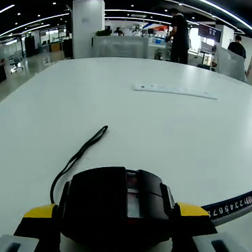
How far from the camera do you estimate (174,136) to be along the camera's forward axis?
0.801ft

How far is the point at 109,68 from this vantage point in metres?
0.599

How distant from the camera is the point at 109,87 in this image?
40.6cm

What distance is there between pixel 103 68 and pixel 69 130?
42.9cm

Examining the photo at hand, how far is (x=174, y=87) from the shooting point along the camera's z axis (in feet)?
1.473

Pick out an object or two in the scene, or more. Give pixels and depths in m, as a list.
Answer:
- black tape measure case [114, 206]: 0.062 m

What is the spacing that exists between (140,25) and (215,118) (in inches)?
248.59

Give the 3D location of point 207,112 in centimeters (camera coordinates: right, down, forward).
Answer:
(21.3, -3.8, 33.0)

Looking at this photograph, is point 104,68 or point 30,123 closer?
point 30,123

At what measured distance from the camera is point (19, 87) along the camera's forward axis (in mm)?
434

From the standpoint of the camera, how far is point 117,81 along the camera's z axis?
0.458 metres

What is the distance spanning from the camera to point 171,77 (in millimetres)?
541

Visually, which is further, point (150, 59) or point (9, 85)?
point (9, 85)

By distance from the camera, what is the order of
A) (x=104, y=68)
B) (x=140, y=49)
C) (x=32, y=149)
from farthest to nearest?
(x=140, y=49)
(x=104, y=68)
(x=32, y=149)

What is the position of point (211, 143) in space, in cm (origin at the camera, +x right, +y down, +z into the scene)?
(15.9, 3.1, 23.2)

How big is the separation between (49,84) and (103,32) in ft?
12.306

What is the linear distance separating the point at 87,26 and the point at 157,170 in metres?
5.532

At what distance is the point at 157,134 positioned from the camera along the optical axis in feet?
0.801
